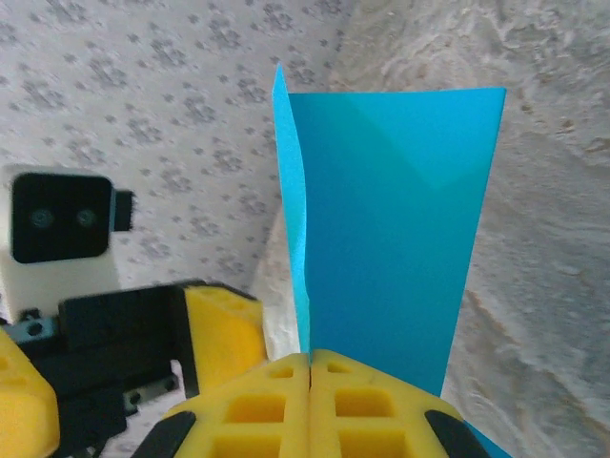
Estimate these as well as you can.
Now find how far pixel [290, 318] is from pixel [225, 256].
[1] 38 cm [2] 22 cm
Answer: [2]
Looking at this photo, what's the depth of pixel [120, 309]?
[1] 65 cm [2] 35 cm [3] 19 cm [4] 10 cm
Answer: [3]
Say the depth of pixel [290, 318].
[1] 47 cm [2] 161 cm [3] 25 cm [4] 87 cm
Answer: [1]
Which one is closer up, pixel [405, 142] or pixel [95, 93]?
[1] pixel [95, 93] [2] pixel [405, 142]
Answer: [2]
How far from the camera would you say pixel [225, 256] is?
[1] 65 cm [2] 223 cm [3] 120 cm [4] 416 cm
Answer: [1]
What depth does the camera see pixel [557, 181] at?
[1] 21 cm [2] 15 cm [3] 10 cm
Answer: [1]
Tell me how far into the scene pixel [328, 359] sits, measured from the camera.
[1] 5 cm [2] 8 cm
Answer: [2]
